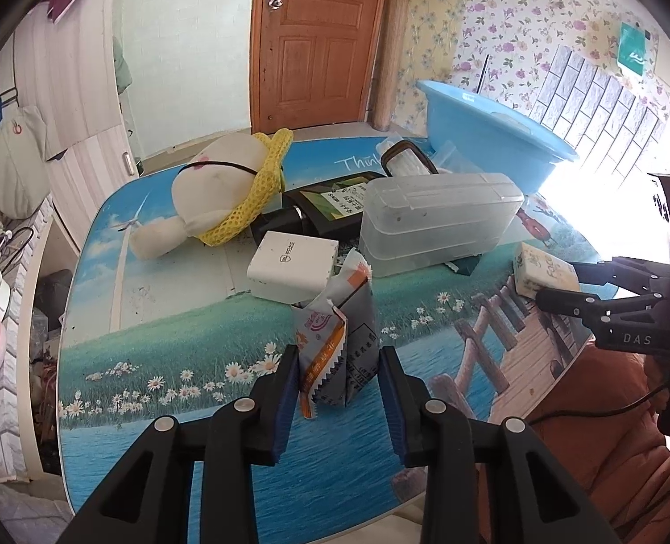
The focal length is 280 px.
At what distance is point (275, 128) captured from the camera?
5.123ft

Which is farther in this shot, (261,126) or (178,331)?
(261,126)

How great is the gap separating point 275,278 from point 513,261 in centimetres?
19.9

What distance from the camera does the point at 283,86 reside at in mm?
1365

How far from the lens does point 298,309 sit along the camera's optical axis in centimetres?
10.3

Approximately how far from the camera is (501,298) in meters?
0.176

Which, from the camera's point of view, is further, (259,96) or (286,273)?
(259,96)

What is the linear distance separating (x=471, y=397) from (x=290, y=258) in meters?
0.127

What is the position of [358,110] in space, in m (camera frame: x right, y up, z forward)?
(0.173, 1.203, 1.780)

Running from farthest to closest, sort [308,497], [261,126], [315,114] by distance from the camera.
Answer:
[315,114], [261,126], [308,497]

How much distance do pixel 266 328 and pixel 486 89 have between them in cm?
163.5

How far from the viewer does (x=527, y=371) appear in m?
0.137

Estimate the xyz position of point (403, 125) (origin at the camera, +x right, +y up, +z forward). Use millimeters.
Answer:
(474, 1042, 1698)

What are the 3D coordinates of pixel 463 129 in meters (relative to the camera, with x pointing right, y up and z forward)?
(0.143, 0.162, 0.255)

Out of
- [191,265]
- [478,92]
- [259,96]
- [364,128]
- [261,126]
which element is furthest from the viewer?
[364,128]

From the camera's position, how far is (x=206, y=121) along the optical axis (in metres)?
1.262

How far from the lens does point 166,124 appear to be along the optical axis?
1.122m

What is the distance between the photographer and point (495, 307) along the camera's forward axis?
0.555ft

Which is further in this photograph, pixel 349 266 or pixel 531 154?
pixel 531 154

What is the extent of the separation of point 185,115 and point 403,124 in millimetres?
1410

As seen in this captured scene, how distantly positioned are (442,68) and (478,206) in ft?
5.587

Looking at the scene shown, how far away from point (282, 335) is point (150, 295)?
97mm

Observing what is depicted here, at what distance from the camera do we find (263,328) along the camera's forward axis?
146 millimetres
